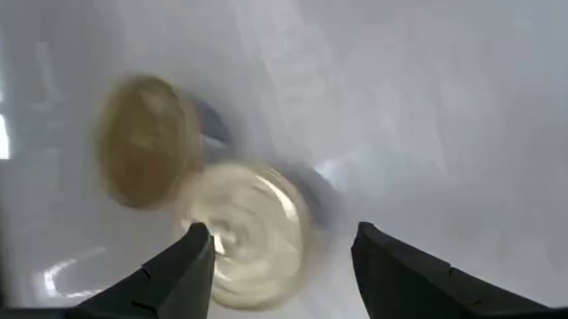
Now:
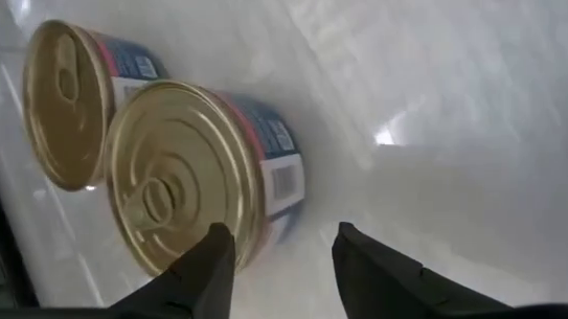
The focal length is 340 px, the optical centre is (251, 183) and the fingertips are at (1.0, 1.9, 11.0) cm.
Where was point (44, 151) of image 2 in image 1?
[112, 173]
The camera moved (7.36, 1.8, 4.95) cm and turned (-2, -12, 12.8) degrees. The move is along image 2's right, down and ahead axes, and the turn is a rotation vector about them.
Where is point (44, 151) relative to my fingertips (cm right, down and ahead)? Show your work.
In image 1: (112, 173)
Lens distortion: small
With the camera's turn undone = (112, 173) rotated by (2, 12, -12.8) degrees = (189, 184)
Shift in x = 189 − 44 = 145 px
Pixels from centre = 189 − 251 = -62 px
Depth = (focal length × move right − pixels from centre × move ahead) / shift = (340 × 7.36 − (-62) × 4.95) / 145 = (2502.4 − (-306.9)) / 145 = 2809.3 / 145 = 19.4 cm
Right of the camera = (x − centre x) × depth / focal length = (44 − 251) × 19.4 / 340 = -11.8 cm
Down from the camera = (y − centre y) × depth / focal length = (151 − 183) × 19.4 / 340 = -1.8 cm
Offset = (right, down, depth) − fingertips = (-11.8, -1.8, 19.4) − (1.0, 1.9, 11.0) = (-12.8, -3.7, 8.4) cm
Would the fingertips close on that exact spot? no
